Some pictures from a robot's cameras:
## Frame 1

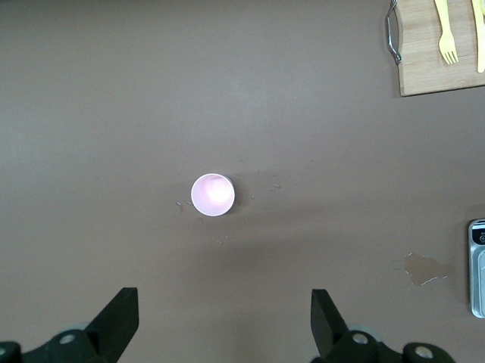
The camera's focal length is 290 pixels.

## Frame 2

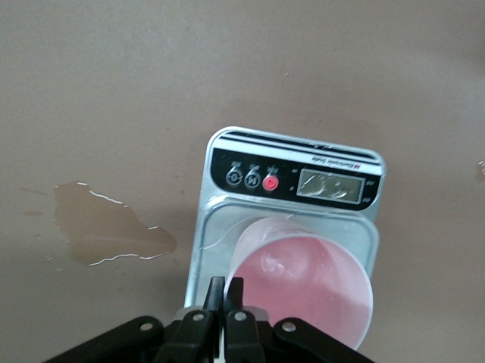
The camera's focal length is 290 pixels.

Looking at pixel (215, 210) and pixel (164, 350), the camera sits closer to pixel (164, 350).
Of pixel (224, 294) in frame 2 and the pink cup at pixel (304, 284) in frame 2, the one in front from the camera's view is pixel (224, 294) in frame 2.
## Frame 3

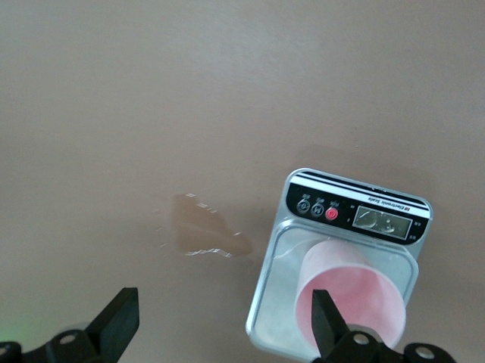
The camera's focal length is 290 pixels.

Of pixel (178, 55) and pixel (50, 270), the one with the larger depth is pixel (50, 270).
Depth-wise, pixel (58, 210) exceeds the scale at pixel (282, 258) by six centimetres.
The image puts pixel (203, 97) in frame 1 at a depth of fifty-eight centimetres.
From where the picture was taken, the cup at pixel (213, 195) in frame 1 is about fifty-eight centimetres away.
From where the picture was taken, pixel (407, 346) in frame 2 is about thirty centimetres away.
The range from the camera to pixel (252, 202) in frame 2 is twenty-three centimetres.
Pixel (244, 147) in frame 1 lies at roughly fifty-eight centimetres from the camera.
